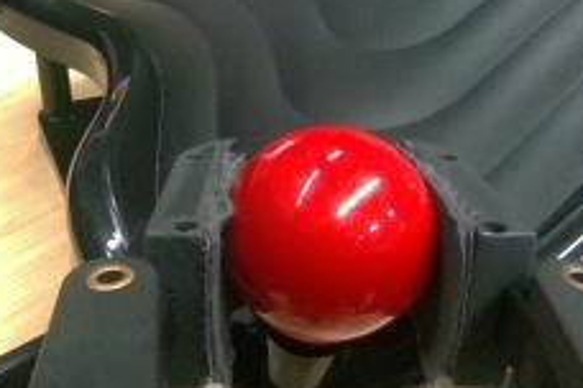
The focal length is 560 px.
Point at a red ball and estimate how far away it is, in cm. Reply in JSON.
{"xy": [333, 223], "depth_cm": 7.8}
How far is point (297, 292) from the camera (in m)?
0.077
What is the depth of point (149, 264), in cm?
7.6
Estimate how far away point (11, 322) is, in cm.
22.6
